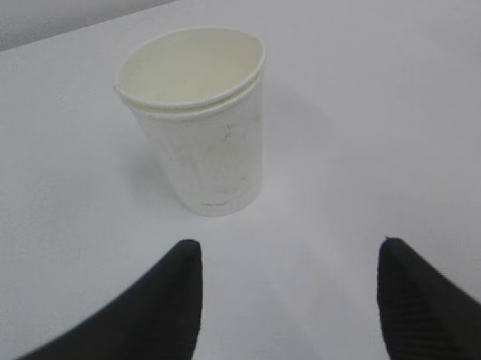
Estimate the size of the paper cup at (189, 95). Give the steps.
Real size ≈ 10.2 cm
Opposite edges: (186, 207), (191, 29)
Size in pixels = √((191 − 186)² + (207 − 29)²) = 178 px
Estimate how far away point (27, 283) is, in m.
0.23
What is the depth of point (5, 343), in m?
0.20
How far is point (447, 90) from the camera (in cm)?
33.3
